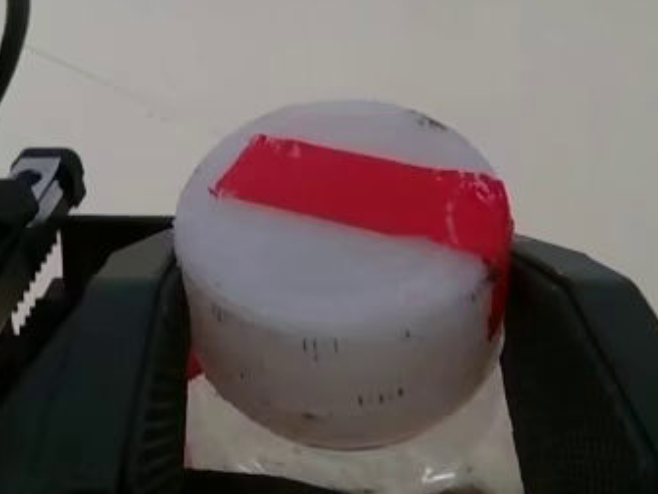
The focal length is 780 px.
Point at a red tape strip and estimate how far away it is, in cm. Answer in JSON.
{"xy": [451, 208], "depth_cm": 8.5}
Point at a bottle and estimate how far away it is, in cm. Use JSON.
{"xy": [345, 230], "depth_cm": 8.5}
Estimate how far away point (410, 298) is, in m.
0.08
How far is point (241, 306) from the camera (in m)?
0.08
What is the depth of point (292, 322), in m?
0.08
